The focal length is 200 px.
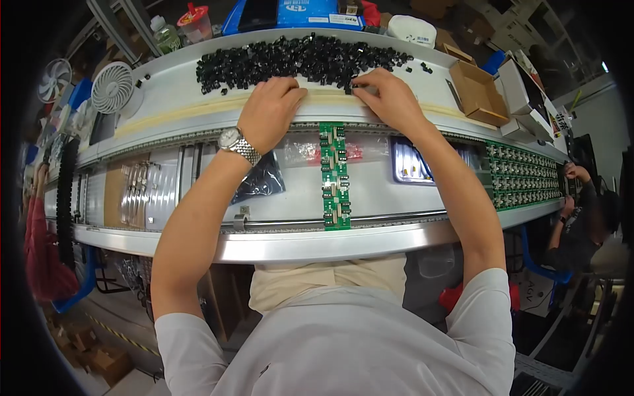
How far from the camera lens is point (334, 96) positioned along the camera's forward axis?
0.34 metres

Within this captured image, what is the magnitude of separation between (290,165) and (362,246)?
0.23 meters

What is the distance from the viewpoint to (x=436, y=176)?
0.30 metres

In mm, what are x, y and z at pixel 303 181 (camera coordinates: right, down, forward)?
(-48, -31, 430)

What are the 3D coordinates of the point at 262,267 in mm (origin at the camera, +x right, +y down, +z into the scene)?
(-165, 180, 481)

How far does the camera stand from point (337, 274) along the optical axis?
0.47 m

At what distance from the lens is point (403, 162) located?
0.43 metres

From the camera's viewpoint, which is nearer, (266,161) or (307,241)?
(307,241)

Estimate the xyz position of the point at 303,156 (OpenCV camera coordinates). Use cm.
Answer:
(-4.8, -8.4, 41.6)

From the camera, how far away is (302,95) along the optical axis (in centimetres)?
30.2

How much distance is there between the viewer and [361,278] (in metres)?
0.48

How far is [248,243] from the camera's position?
0.962ft

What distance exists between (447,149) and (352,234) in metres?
0.20

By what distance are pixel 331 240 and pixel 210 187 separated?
197mm

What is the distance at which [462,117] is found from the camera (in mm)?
372

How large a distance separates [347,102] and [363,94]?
0.04 metres

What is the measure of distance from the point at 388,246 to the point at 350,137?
24.6cm

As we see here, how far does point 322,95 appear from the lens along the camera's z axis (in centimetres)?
33.4

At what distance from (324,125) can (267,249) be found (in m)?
0.23

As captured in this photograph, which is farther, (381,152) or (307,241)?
(381,152)
